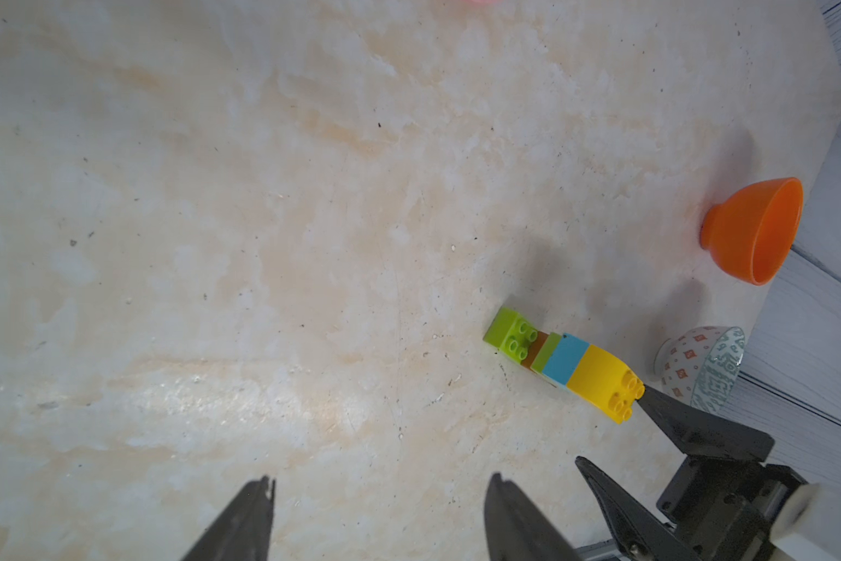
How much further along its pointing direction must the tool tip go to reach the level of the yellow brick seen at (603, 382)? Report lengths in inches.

4.7 in.

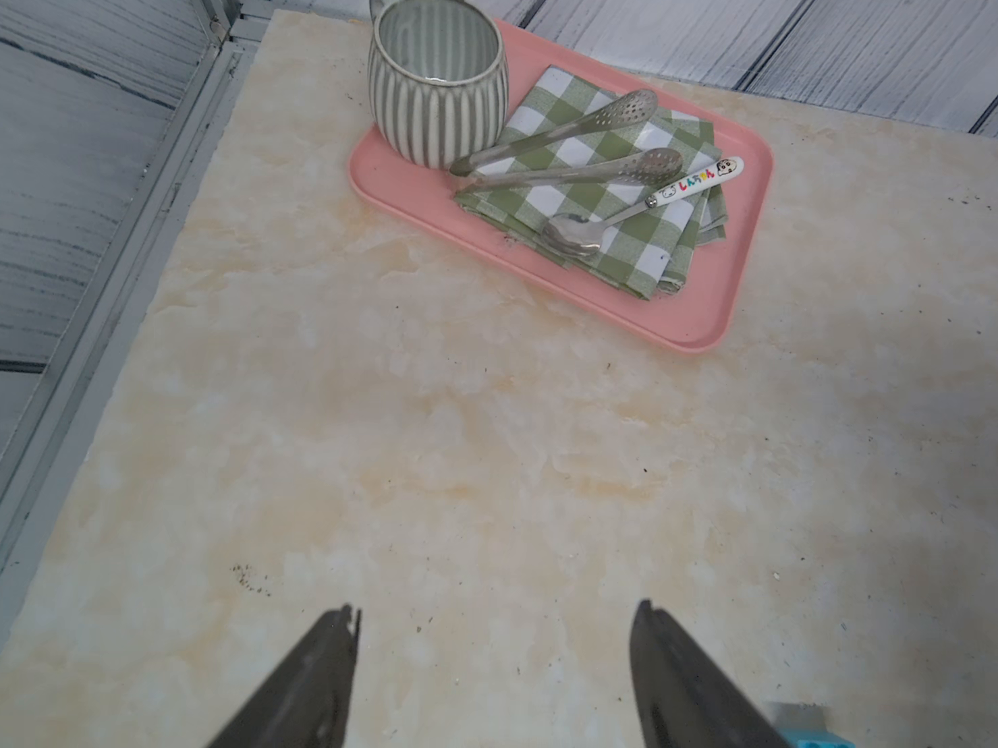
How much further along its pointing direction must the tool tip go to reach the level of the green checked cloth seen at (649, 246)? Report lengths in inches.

10.7 in.

